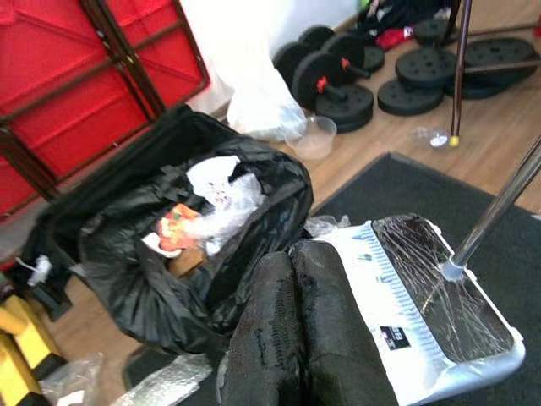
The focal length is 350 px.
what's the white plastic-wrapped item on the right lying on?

a dark mat

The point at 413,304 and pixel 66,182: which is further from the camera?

Pixel 66,182 is further away.

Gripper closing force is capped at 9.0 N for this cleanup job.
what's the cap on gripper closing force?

The gripper closing force is capped at 9.0 N.

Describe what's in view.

A dark gripper points at a cluttered floor with an open black bag of trash, a white plastic-wrapped item on a dark mat, dumbbells and weight plates, and red panels leaning at the left.

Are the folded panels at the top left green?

No, the panels at the top left are red.

